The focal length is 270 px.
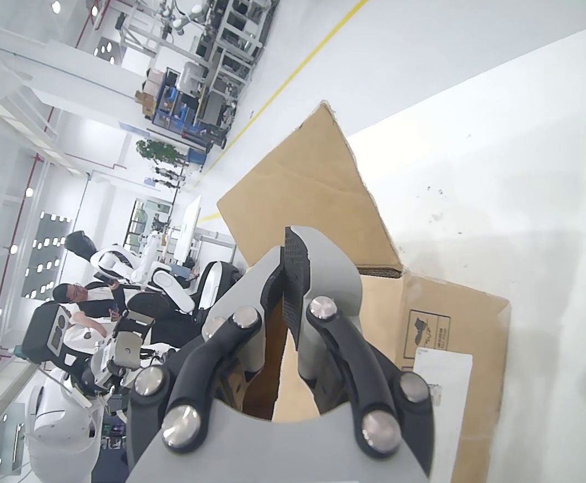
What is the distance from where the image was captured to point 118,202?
22.341ft

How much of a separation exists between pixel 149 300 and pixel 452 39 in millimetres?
1546

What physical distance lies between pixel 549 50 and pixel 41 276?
27.798 ft

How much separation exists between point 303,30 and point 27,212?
731.0 centimetres

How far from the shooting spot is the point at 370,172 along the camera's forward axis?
472 millimetres

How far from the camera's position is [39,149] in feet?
19.209

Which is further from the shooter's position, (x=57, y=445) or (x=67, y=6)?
(x=67, y=6)

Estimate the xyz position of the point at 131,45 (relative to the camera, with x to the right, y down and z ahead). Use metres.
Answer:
(-3.053, -3.700, 4.725)

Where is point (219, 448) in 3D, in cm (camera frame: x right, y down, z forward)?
(-1.6, 4.4, 5.3)

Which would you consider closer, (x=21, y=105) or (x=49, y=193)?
(x=21, y=105)

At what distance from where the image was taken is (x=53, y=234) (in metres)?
6.007

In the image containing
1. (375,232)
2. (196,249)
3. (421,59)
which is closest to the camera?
(375,232)

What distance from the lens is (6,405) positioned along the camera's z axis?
5308mm

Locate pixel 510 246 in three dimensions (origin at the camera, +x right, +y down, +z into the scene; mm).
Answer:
(217, 5, 257)

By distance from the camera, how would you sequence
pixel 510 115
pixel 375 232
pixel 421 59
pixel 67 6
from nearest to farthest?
pixel 375 232 → pixel 510 115 → pixel 421 59 → pixel 67 6

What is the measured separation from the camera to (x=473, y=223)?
0.295 metres

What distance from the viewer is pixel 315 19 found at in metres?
2.618

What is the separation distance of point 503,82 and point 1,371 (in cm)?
944.0

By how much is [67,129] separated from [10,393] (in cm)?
648.9

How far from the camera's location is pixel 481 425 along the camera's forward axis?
0.212 m

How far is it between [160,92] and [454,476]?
715.0 cm

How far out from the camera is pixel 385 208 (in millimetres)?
420
